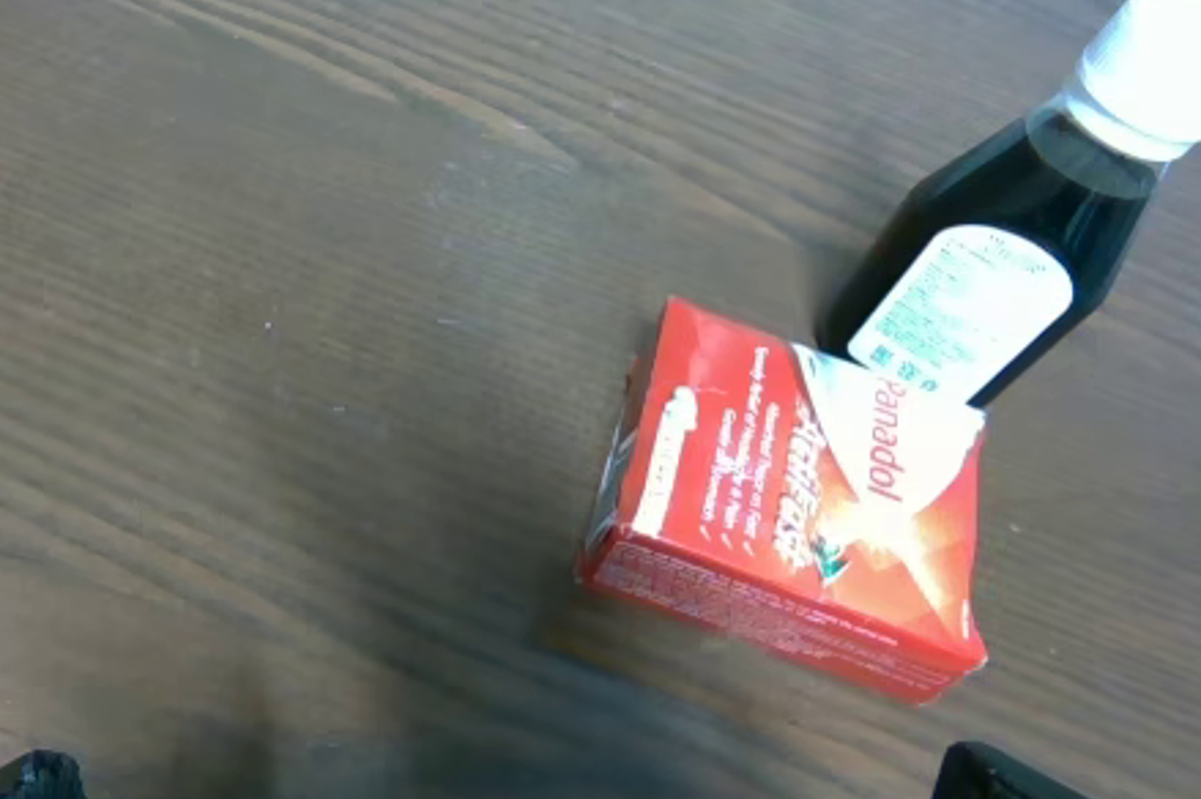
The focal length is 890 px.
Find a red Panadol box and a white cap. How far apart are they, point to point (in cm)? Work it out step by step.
Red Panadol box: at (783, 521), depth ≈ 19.5 cm
White cap: at (1177, 58), depth ≈ 17.4 cm
Difference in the image plane ≈ 11.7 cm
Depth difference = 19.5 - 17.4 = 2.1 cm
Straight-line distance = √(difference in the image plane² + depth difference²) = √(11.7² + 2.1²) = 11.9 cm
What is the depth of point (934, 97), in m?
0.350
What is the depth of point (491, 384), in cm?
23.9
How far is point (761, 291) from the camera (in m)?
0.275
